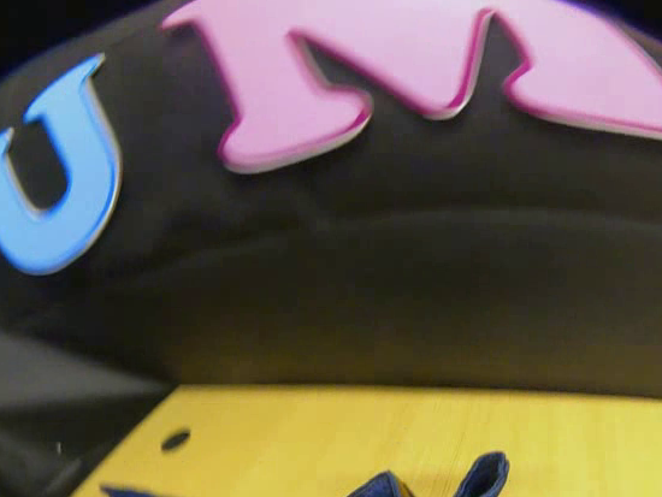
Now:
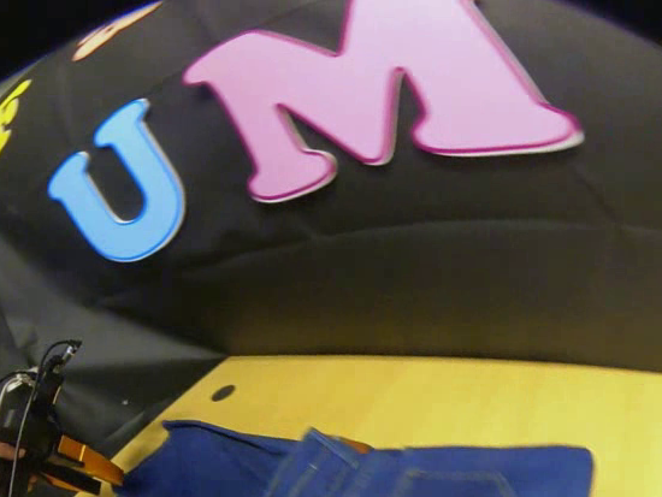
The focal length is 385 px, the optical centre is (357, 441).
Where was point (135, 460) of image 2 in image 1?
out of view
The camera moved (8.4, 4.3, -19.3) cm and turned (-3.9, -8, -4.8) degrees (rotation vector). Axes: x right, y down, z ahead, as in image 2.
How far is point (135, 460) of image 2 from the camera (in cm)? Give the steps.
In image 1: out of view, so can't triangulate
Estimated depth ≈ 67.2 cm
